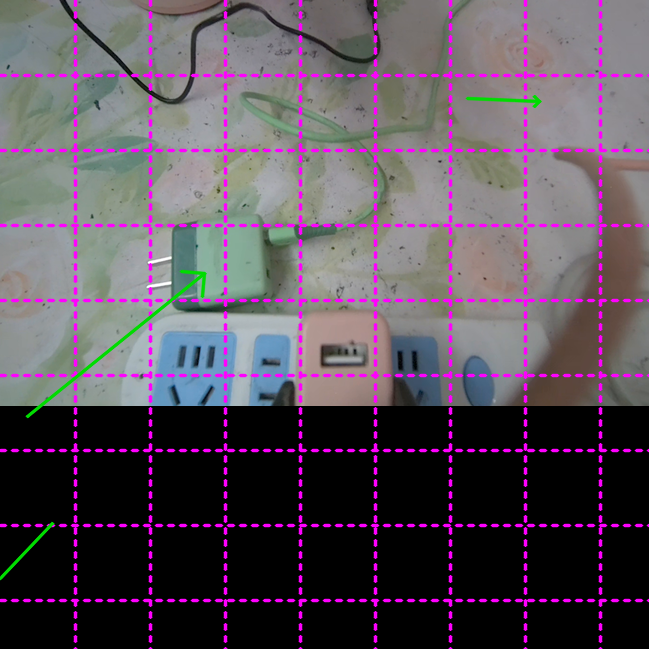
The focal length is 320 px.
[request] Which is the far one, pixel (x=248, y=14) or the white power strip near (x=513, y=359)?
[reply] pixel (x=248, y=14)
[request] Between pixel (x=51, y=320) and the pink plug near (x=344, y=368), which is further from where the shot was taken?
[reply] pixel (x=51, y=320)
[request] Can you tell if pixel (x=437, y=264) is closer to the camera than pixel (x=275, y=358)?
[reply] No
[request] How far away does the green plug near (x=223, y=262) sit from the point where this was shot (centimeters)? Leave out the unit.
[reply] 16.0
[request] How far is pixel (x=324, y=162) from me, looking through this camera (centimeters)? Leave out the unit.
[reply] 20.6
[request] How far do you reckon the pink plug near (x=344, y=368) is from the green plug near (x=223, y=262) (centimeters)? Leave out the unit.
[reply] 9.6
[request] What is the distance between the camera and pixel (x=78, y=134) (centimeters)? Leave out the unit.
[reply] 22.1
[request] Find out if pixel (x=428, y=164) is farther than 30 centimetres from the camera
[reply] No
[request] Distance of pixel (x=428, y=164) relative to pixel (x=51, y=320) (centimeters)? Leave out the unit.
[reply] 23.1
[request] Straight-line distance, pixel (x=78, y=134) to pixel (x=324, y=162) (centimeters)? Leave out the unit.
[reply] 16.2
